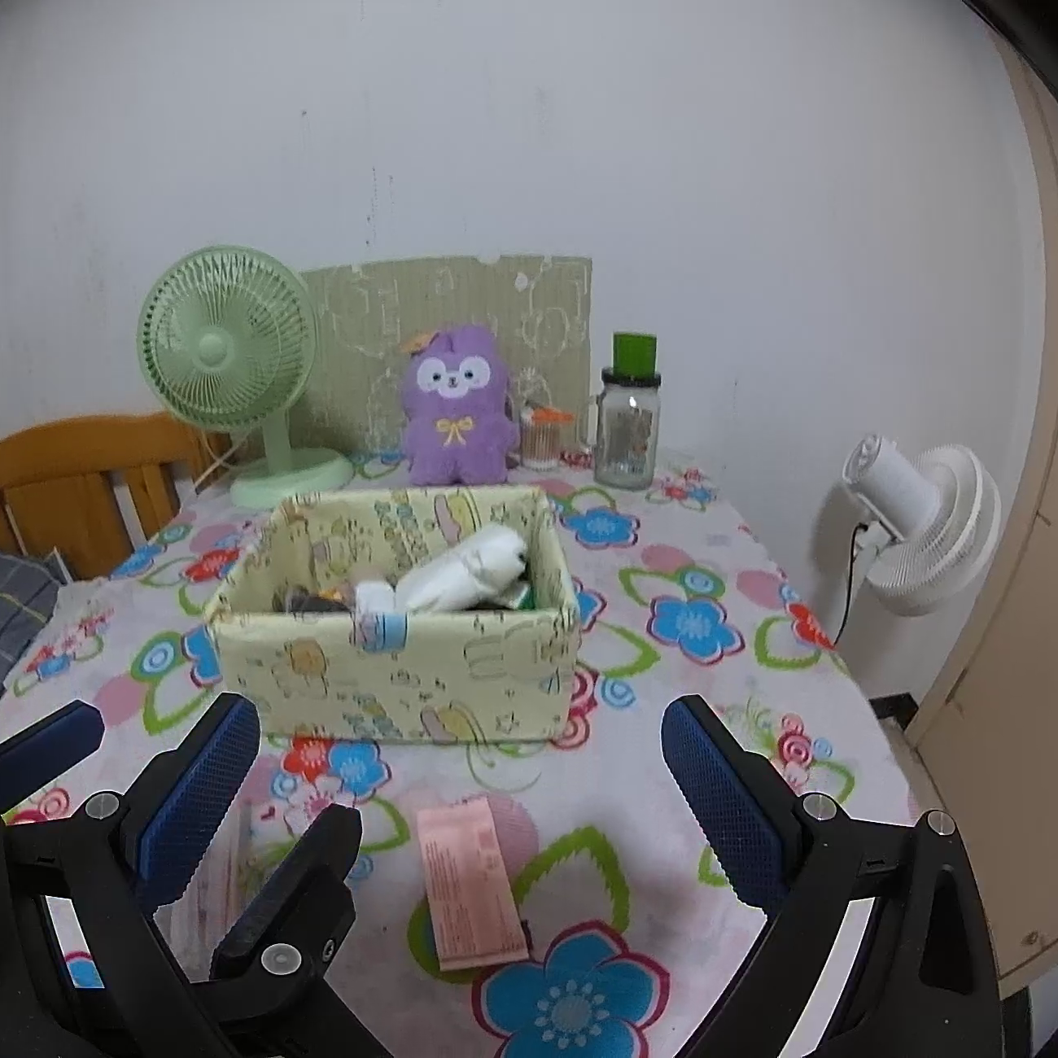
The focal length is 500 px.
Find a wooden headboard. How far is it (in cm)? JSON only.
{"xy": [45, 483], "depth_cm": 76.9}
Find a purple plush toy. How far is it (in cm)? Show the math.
Position in the image: (461, 435)
Opposite edges: (403, 407), (504, 403)
Size in the image = √((504 - 403)² + (407 - 403)²) = 101 px
Actual size ≈ 12.5 cm
Distance from the camera = focal length × actual size / size in the image = 500 × 12.5 / 101 = 61.9 cm
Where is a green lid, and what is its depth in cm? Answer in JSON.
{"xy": [632, 351], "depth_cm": 50.4}
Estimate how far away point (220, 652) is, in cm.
23.9
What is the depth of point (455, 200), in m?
0.542
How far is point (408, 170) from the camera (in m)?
0.521
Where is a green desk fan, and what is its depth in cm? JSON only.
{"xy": [229, 325], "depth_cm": 43.4}
